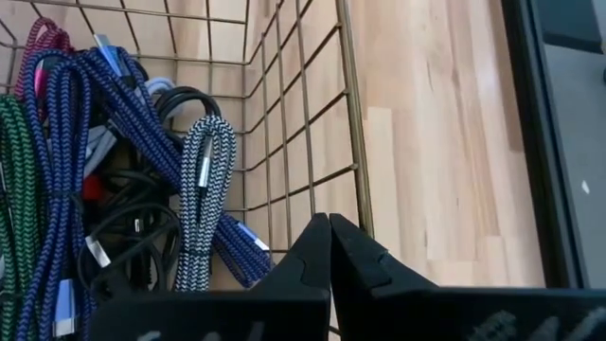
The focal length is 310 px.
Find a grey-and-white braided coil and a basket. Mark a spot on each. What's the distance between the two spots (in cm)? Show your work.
Grey-and-white braided coil: at (201, 207), depth ≈ 16.5 cm
Basket: at (261, 52), depth ≈ 24.4 cm
Difference across the image ≈ 11.6 cm
Depth difference = 24.4 − 16.5 = 7.9 cm
Straight-line distance = √(difference across the image² + depth difference²) = √(11.6² + 7.9²) = 14.0 cm
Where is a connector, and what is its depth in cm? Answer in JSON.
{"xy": [66, 314], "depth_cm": 14.3}
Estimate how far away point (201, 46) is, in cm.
23.4
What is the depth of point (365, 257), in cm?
7.2
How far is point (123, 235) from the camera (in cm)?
17.2
